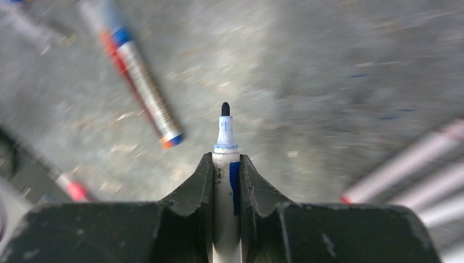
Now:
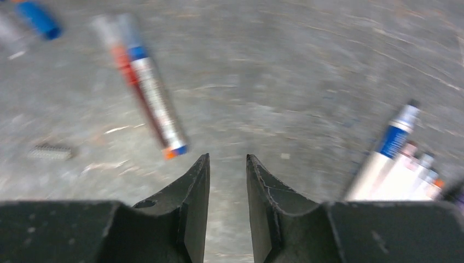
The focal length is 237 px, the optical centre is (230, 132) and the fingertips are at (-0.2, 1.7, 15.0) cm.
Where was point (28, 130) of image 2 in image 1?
[69, 115]
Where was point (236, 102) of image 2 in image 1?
[229, 87]
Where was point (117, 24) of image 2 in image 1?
[99, 6]
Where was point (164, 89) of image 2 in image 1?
[151, 75]
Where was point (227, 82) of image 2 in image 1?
[216, 63]
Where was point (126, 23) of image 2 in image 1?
[107, 4]
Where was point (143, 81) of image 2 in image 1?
[130, 69]
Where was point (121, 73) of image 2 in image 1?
[112, 61]
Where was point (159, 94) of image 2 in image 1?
[146, 82]
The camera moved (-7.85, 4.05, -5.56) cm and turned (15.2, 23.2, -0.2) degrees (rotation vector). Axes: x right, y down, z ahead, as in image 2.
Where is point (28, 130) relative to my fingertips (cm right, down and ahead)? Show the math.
Same point in image 1: (69, 115)
Lens distortion: small
With the camera's turn undone = (69, 115) rotated by (-15.2, -23.2, 0.2) degrees = (-147, 187)
Disparity in x = -147 - 28 = -175 px
Pixels from centre = -147 - 230 = -377 px
Depth = (focal length * move right - pixels from centre * move ahead) / disparity = (237 * (-7.85) - (-377) * (-5.56)) / (-175) = (-1860.45 - 2096.12) / (-175) = -3956.57 / (-175) = 22.6 cm
Right of the camera: about -19.5 cm
Down from the camera: about -0.2 cm
Offset = (right, down, depth) - fingertips = (-19.5, -0.2, 22.6) - (-0.2, 1.7, 15.0) = (-19.3, -1.9, 7.6) cm
If I closed now, would that point be between the fingertips? no
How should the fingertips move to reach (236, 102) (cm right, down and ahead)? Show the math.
Same point in image 1: (229, 87)
Lens distortion: small
With the camera's turn undone = (229, 87) rotated by (-15.2, -23.2, 0.2) degrees = (128, 150)
Disparity in x = 128 - 236 = -108 px
Pixels from centre = 128 - 230 = -102 px
Depth = (focal length * move right - pixels from centre * move ahead) / disparity = (237 * (-7.85) - (-102) * (-5.56)) / (-108) = (-1860.45 - 567.12) / (-108) = -2427.57 / (-108) = 22.5 cm
Right of the camera = (x - centre x) * depth / focal length = (236 - 230) * 22.5 / 237 = 0.6 cm
Down from the camera = (y - centre y) * depth / focal length = (102 - 132) * 22.5 / 237 = -2.8 cm
Offset = (right, down, depth) - fingertips = (0.6, -2.8, 22.5) - (-0.2, 1.7, 15.0) = (0.8, -4.5, 7.5) cm
If I closed now, would that point be between the fingertips? no
